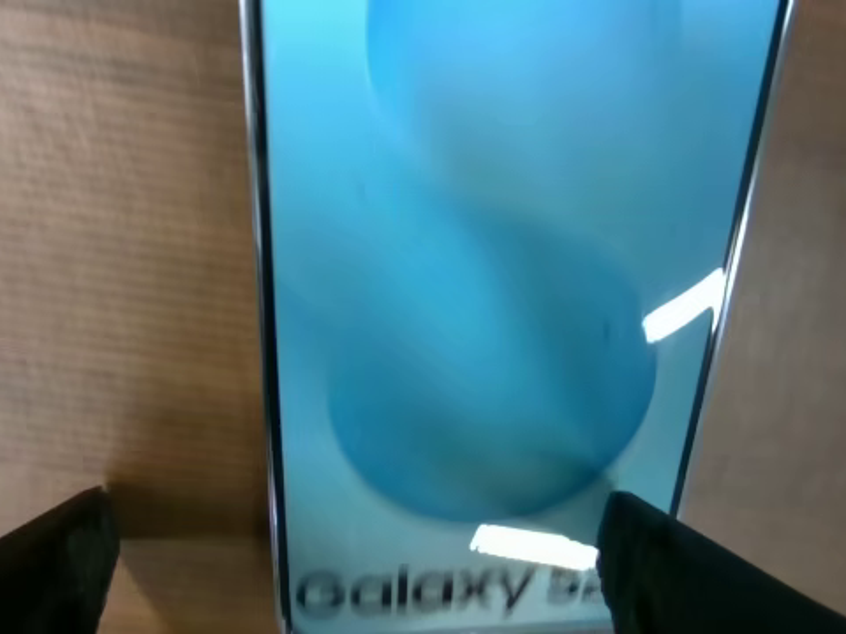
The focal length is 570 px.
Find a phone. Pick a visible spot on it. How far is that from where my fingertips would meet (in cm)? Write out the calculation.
Where the fingertips would meet: at (360, 520), depth ~ 9.5 cm
Phone: at (508, 143), depth ~ 7.4 cm
Forward = object depth - fingertip depth = 7.4 - 9.5 = -2.1 cm
Right of the fingertips ~ 1.9 cm
Down from the fingertips ~ -5.6 cm
Distance = sqrt(forward**2 + right**2 + down**2) = sqrt((-2.1)**2 + 1.9**2 + (-5.6)**2) = 6.3 cm
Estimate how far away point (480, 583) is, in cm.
9.7
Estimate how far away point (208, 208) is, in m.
0.084
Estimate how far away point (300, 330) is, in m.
0.080
